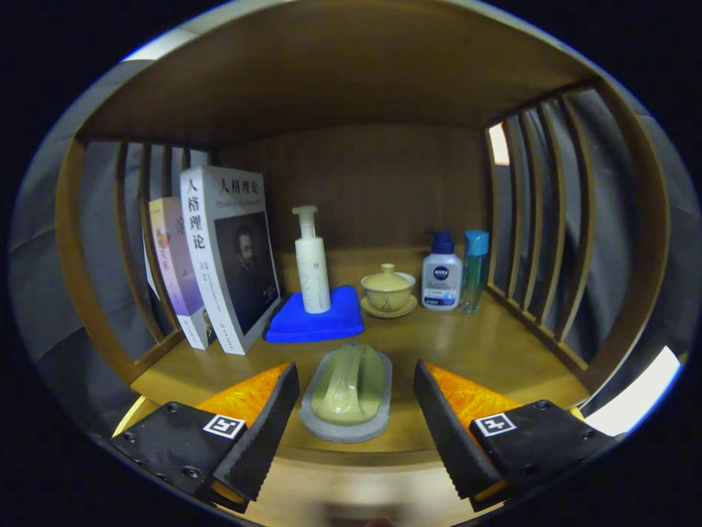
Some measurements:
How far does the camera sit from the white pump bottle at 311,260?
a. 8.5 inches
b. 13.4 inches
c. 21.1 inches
b
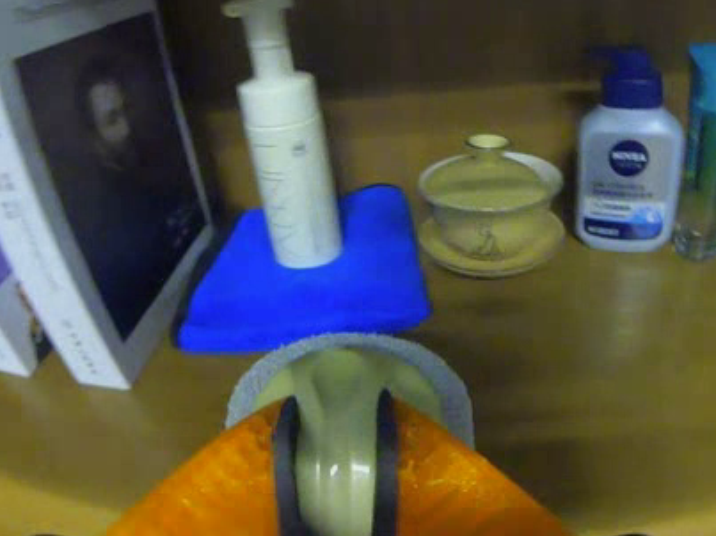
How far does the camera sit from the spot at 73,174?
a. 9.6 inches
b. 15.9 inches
a
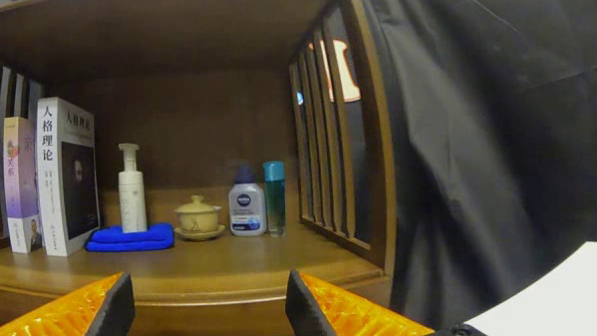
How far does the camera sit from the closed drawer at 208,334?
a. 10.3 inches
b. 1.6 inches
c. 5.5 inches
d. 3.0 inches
a
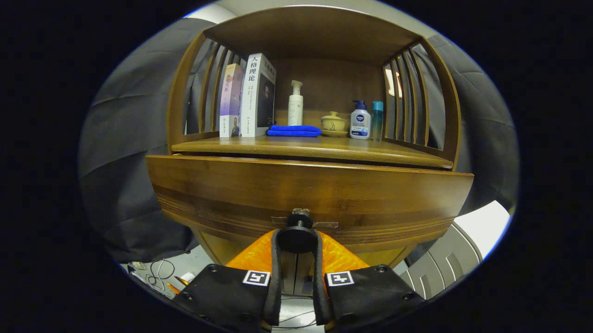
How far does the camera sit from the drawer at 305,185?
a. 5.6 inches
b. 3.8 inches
a
